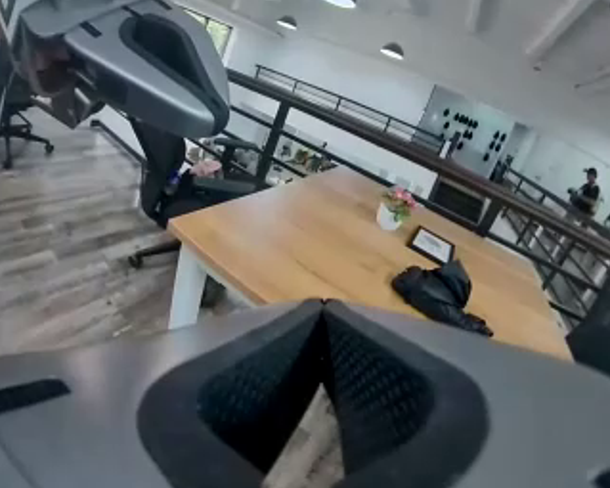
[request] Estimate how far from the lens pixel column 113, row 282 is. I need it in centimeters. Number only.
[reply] 130
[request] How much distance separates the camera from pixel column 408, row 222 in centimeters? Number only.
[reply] 105
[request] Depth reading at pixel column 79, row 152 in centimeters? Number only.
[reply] 201
